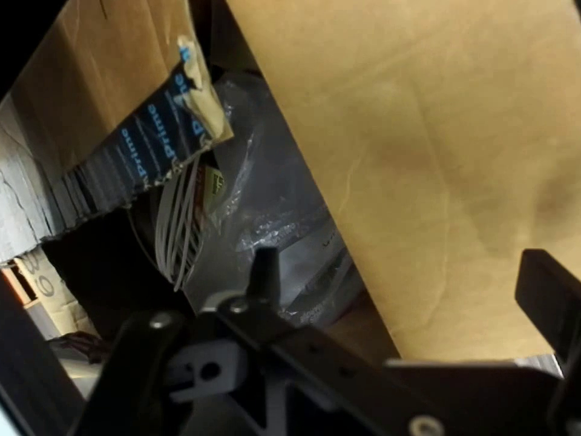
camera to point [6, 94] longer than camera to point [496, 287]? (Y/N) -> Y.
Say the depth of point [304, 113]. -> 18.7 cm.
Point [312, 318] or point [114, 168], farther from camera? -> Point [312, 318].
Is the camera more than 40 cm away from point [370, 237]? (Y/N) -> N.
Estimate how far point [496, 287] lies from point [74, 203] in the physical scene. -> 28.0 cm.
